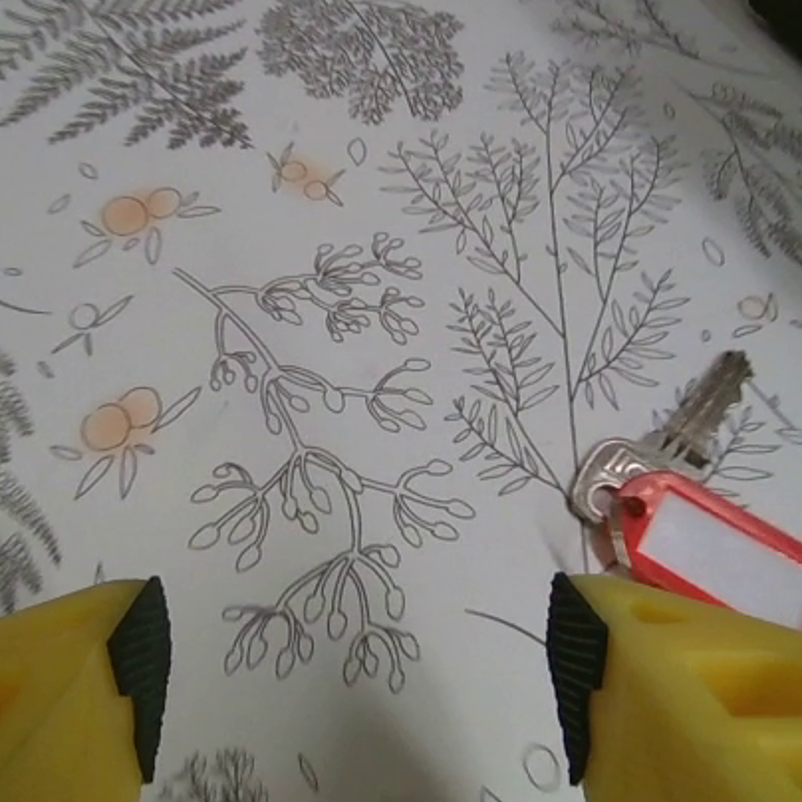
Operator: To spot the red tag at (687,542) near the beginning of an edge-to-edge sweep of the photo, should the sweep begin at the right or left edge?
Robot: Right
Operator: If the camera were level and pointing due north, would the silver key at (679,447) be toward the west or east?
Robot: East
